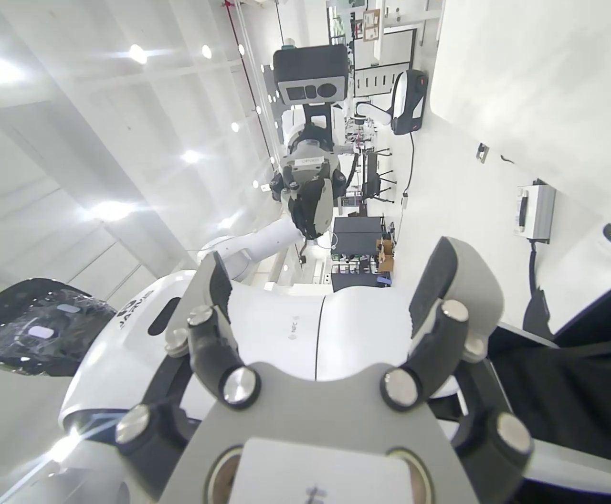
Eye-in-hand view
How far from the camera would you say point column 397, row 198 is (m)? Depth: 4.13 meters.
0.1 meters: is point column 298, row 119 farther than that from the camera? Yes or no? Yes.
Depth estimate for point column 542, row 425, please. [m] Around 0.40 meters.
Which of the two, point column 94, row 359 or point column 146, row 227, is further from the camera? Point column 146, row 227 is further away.
How much distance separates the camera from point column 440, row 228 (m)? Depth: 2.21 meters.
What's the range from the camera to point column 303, row 15 (m)? About 5.35 meters from the camera.
